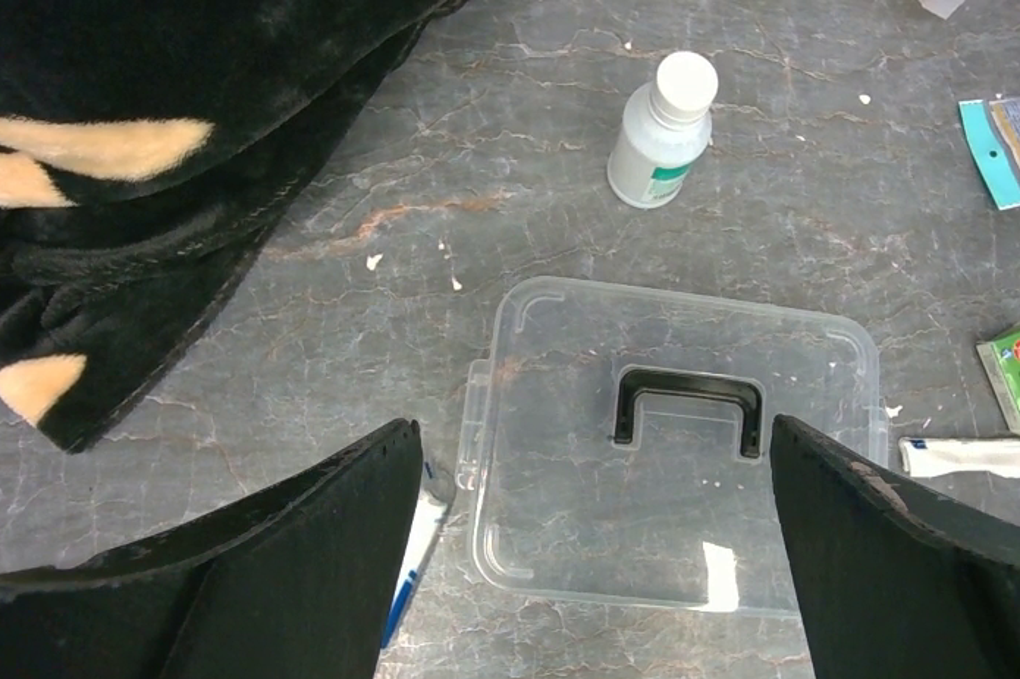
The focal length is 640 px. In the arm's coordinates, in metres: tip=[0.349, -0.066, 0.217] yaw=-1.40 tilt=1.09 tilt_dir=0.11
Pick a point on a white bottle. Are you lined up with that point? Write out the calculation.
White bottle: pixel (667, 123)
Going straight down, the gripper lands at: (550, 461)
Error right in the picture ≈ 0.049 m
Error up in the picture ≈ 0.156 m
Picture right, in the arm's axes = (cos(yaw), sin(yaw)) = (cos(-1.40), sin(-1.40)) = (0.170, -0.985)
Picture up, in the arm's axes = (-sin(yaw), cos(yaw)) = (0.985, 0.170)
Move = error right × picture right + error up × picture up = 0.049 × (0.170, -0.985) + 0.156 × (0.985, 0.170) = (0.162, -0.022) m
Goal = tip + move = (0.349, -0.066) + (0.162, -0.022) = (0.511, -0.088) m
Length of the move = √(0.162² + (-0.022)²) = 0.163 m
Lined up (within 0.02 m)? 0.163 ≥ 0.02, so no
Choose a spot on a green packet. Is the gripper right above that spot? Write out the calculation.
Green packet: pixel (1017, 360)
Going straight down, the gripper lands at: (550, 461)
Error right in the picture ≈ 0.275 m
Error up in the picture ≈ 0.058 m
Picture right, in the arm's axes = (cos(yaw), sin(yaw)) = (cos(-1.40), sin(-1.40)) = (0.170, -0.985)
Picture up, in the arm's axes = (-sin(yaw), cos(yaw)) = (0.985, 0.170)
Move = error right × picture right + error up × picture up = 0.275 × (0.170, -0.985) + 0.058 × (0.985, 0.170) = (0.104, -0.261) m
Goal = tip + move = (0.349, -0.066) + (0.104, -0.261) = (0.453, -0.327) m
Length of the move = √(0.104² + (-0.261)²) = 0.281 m
Lined up (within 0.02 m)? 0.281 ≥ 0.02, so no
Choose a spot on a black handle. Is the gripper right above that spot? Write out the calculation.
Black handle: pixel (736, 392)
Going straight down, the gripper lands at: (550, 461)
Error right in the picture ≈ 0.098 m
Error up in the picture ≈ 0.036 m
Picture right, in the arm's axes = (cos(yaw), sin(yaw)) = (cos(-1.40), sin(-1.40)) = (0.170, -0.985)
Picture up, in the arm's axes = (-sin(yaw), cos(yaw)) = (0.985, 0.170)
Move = error right × picture right + error up × picture up = 0.098 × (0.170, -0.985) + 0.036 × (0.985, 0.170) = (0.052, -0.090) m
Goal = tip + move = (0.349, -0.066) + (0.052, -0.090) = (0.401, -0.156) m
Length of the move = √(0.052² + (-0.090)²) = 0.104 m
Lined up (within 0.02 m)? 0.104 ≥ 0.02, so no
